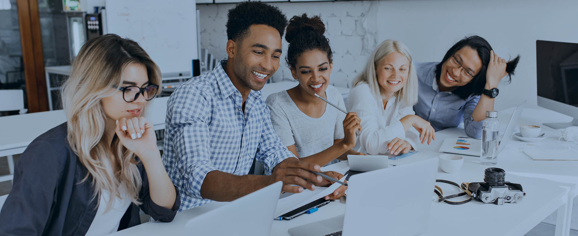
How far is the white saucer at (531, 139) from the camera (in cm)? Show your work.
Edges: (513, 136), (545, 136)
Physical span ≈ 14.7 cm
Apparent span = 545 - 513 = 32 px
Focal length ≈ 420 px
Depth = focal length · physical span / apparent span = 420 · 14.7 / 32 = 192.9 cm
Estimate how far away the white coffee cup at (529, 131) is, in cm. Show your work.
Edges: (519, 131), (541, 131)
Physical span ≈ 9.8 cm
Apparent span = 541 - 519 = 22 px
Depth = focal length · physical span / apparent span = 420 · 9.8 / 22 = 187.1 cm
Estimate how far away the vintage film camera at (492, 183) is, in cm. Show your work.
Edges: (466, 188), (522, 188)
Physical span ≈ 16.5 cm
Apparent span = 522 - 466 = 56 px
Depth = focal length · physical span / apparent span = 420 · 16.5 / 56 = 123.8 cm
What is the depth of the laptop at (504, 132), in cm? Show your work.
Edges: (438, 150), (523, 109)
Physical span ≈ 40.2 cm
Apparent span = √((523 - 438)² + (150 - 109)²) = 94 px
Depth = focal length · physical span / apparent span = 420 · 40.2 / 94 = 179.6 cm
